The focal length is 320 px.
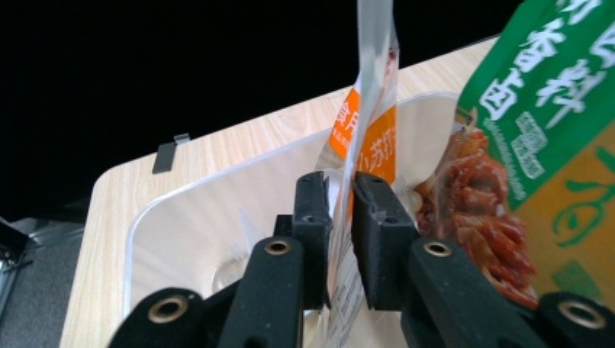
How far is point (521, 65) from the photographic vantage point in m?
0.163

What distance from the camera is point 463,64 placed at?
373mm

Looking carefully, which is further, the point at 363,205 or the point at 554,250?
the point at 554,250

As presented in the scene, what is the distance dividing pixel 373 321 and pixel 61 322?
1137 mm

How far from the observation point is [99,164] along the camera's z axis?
934 millimetres

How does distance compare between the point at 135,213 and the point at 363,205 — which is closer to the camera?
the point at 363,205

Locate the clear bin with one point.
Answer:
[189, 218]

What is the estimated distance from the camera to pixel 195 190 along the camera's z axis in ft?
0.695

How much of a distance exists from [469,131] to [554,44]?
0.061m

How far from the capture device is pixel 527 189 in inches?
5.43

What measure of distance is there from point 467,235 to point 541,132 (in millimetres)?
64

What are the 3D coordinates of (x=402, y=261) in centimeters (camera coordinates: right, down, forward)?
(2.2, 2.0, 7.2)

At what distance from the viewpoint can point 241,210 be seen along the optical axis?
0.238 metres

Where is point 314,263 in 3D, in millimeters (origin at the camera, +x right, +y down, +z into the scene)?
(2, 21, 75)

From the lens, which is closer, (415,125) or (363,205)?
(363,205)

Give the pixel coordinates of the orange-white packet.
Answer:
(370,137)

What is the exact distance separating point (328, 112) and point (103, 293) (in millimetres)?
283

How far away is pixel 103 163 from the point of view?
36.81 inches

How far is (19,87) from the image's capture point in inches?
28.42
